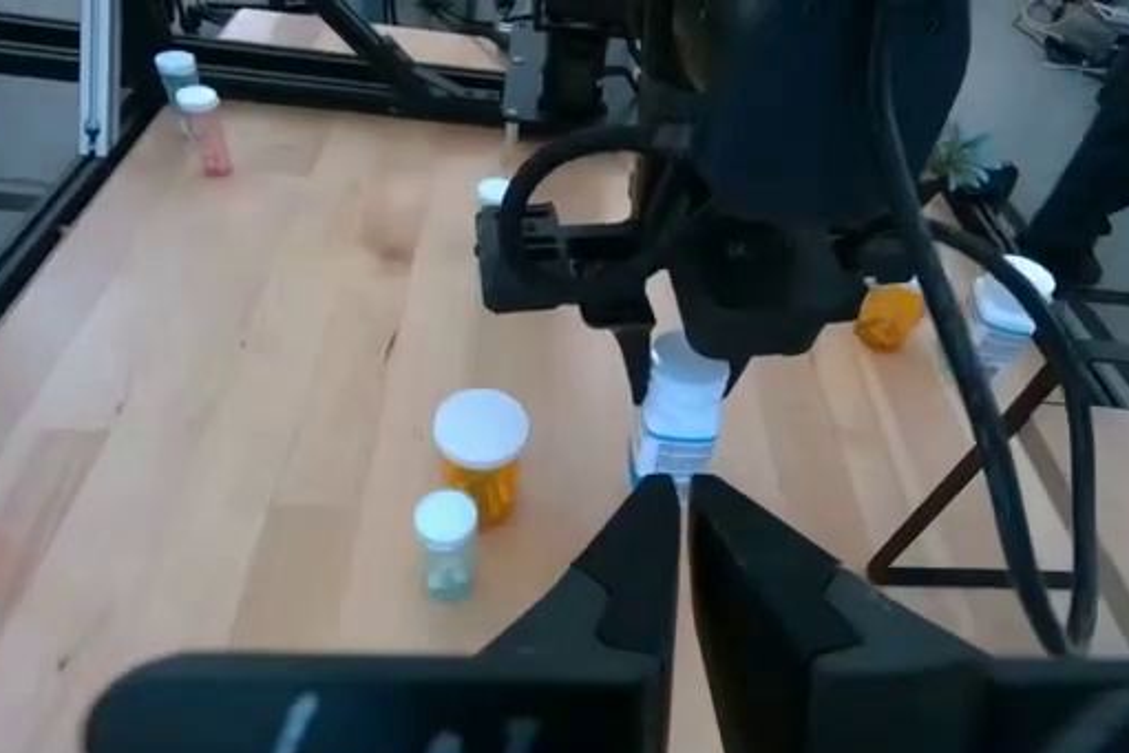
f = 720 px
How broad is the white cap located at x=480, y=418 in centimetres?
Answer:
4.5 cm or so.
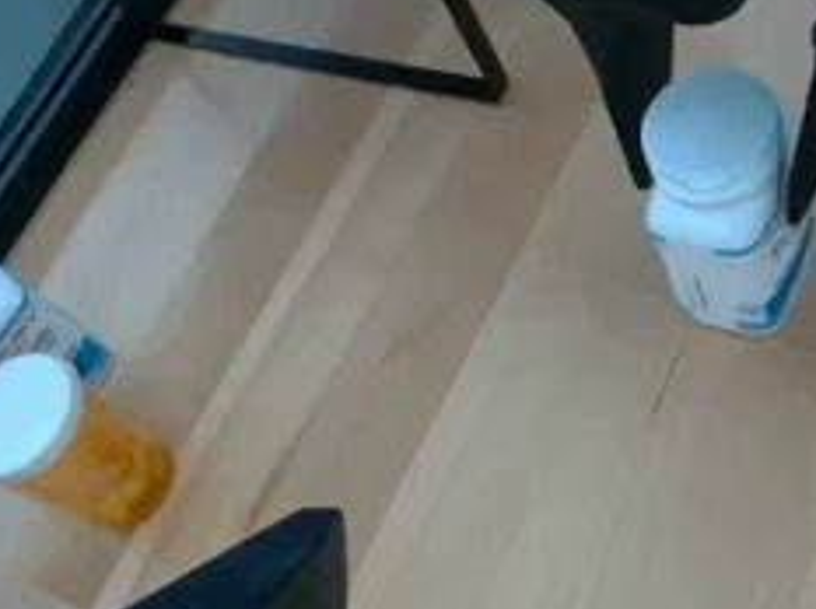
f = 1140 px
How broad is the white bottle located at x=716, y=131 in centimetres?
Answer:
3.9 cm or so.
